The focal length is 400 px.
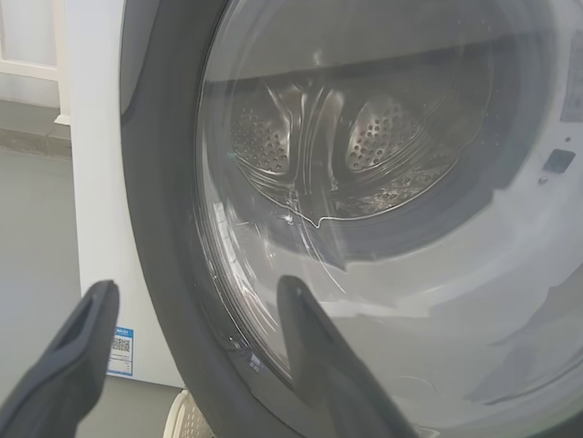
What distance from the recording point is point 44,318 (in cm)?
65.0

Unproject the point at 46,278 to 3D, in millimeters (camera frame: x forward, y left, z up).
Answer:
(729, 482, -120)

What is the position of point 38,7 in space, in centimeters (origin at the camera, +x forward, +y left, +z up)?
(101.0, 69.8, 59.2)

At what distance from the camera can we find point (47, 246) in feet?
2.651

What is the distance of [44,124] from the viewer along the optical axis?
1168mm

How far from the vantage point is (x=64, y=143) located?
3.550ft

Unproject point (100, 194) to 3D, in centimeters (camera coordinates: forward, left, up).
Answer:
(41.7, 20.9, 2.6)

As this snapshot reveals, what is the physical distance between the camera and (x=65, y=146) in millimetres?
1088

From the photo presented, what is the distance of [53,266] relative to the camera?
29.96 inches

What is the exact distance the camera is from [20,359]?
57.5 centimetres

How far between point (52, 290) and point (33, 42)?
0.800 m

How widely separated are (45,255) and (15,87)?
0.765 metres

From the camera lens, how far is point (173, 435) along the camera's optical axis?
0.422 metres

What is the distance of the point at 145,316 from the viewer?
0.517 meters
